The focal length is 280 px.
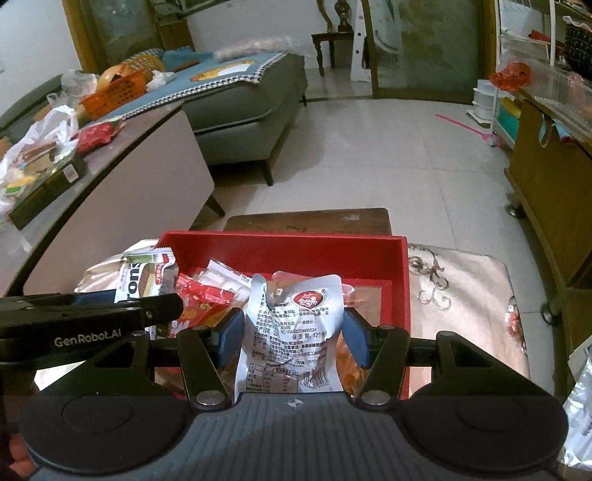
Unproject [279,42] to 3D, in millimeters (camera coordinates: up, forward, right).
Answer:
(800, 923, -66)

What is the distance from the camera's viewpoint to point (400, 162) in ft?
3.166

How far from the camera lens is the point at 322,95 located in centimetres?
168.7

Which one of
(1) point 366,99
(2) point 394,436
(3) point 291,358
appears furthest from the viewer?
(1) point 366,99

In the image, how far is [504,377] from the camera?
0.169 feet

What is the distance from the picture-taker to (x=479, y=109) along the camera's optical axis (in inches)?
43.95

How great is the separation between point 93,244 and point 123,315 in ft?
1.359

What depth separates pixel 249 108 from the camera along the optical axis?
2.417 ft

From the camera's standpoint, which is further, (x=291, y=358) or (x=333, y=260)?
(x=333, y=260)

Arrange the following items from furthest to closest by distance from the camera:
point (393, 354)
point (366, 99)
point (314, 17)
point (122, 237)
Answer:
point (314, 17), point (366, 99), point (122, 237), point (393, 354)

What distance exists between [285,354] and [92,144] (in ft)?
2.270

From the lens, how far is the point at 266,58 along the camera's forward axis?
817 millimetres

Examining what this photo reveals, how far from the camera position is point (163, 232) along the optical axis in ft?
2.002

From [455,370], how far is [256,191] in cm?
95.3

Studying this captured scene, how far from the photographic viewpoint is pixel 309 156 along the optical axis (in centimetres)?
108.9

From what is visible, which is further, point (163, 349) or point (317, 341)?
point (317, 341)

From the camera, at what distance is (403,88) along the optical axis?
4.732 ft

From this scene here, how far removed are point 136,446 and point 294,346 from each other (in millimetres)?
102

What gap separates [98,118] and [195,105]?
1.835 feet

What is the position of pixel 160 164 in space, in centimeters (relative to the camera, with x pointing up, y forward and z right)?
(18.1, 58.5, -31.6)

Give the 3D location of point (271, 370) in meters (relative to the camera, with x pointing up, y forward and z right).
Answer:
(-0.064, 0.128, -0.012)

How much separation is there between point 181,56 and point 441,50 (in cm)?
153.6

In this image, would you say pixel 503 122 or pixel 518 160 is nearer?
pixel 518 160
